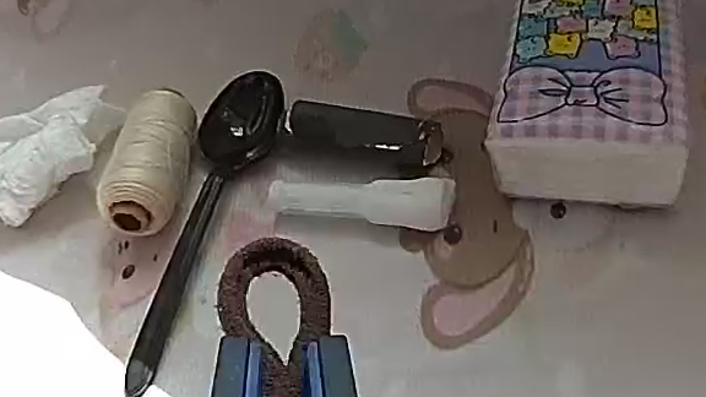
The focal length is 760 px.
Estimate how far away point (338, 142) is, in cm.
22.8
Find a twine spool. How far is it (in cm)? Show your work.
Position in the image: (145, 157)
Opposite edges: (113, 145), (189, 182)
Size in the image = sqrt((189 - 113)^2 + (182 - 145)^2) = 85 px
Physical size ≈ 2.7 cm
Distance from the camera = focal length * physical size / size in the image = 760 * 2.7 / 85 = 24.1 cm
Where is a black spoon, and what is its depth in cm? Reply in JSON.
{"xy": [216, 197], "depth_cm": 23.4}
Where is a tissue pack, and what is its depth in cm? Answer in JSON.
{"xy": [596, 93], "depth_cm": 18.3}
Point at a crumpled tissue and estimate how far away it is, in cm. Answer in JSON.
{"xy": [32, 155], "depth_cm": 26.4}
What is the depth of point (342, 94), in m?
0.259
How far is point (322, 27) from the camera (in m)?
0.280
